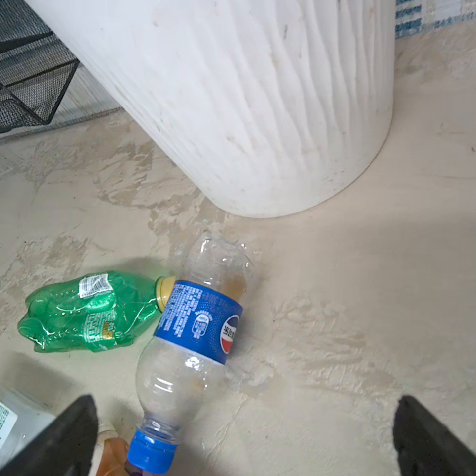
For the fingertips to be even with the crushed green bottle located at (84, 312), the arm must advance 183 millimeters.
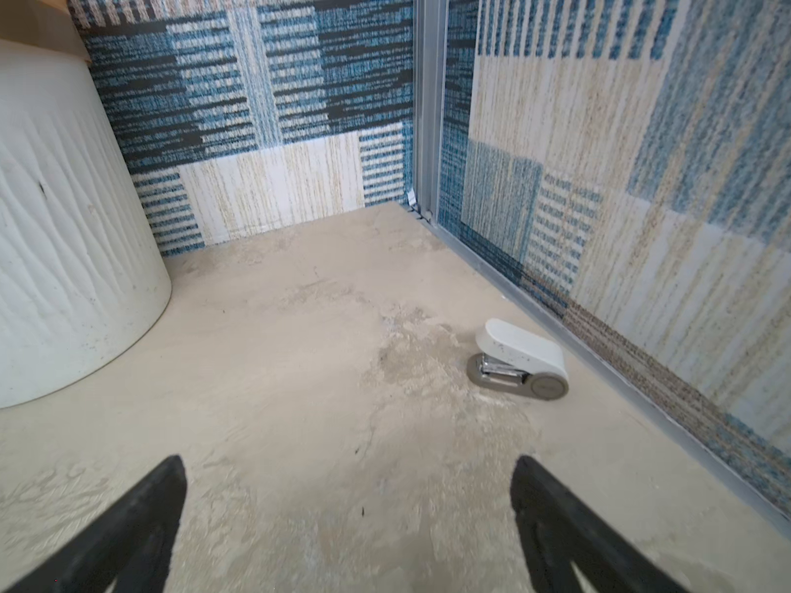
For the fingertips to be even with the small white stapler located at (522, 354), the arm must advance 125 millimeters.
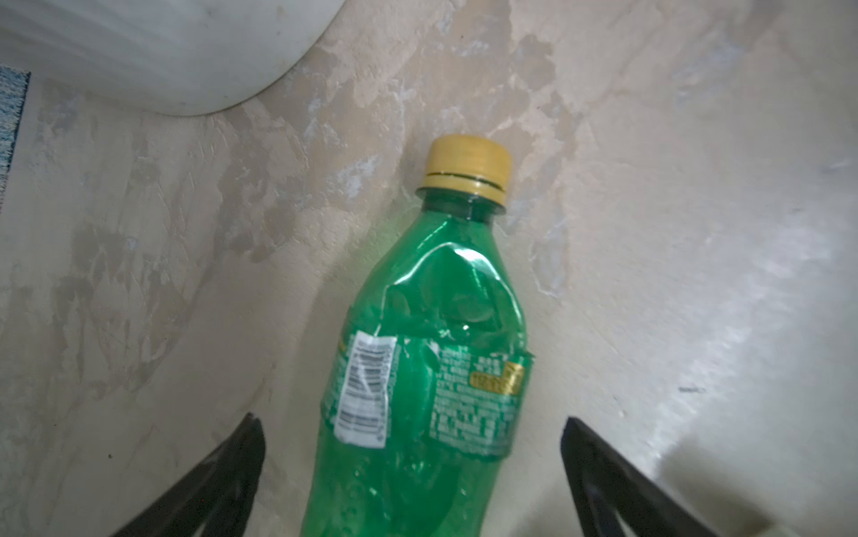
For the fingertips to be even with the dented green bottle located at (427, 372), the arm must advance 11 millimeters.
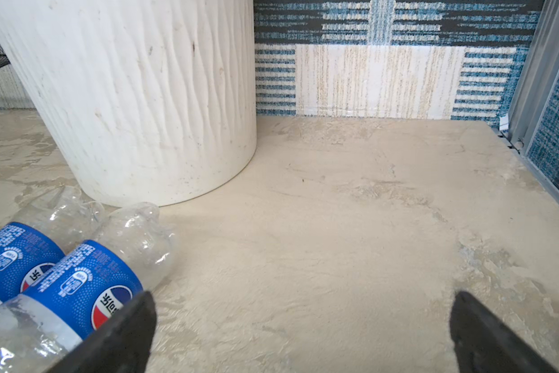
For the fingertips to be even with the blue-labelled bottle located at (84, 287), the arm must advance 71 millimeters.
